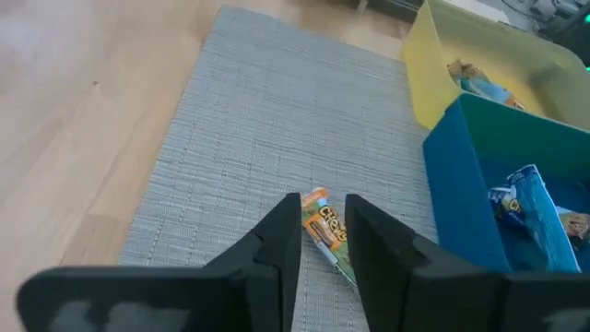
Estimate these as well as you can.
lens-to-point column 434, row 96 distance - 12.9in
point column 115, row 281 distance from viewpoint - 1.4in
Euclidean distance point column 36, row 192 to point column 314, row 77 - 10.6in
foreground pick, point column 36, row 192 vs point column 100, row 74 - point column 36, row 192
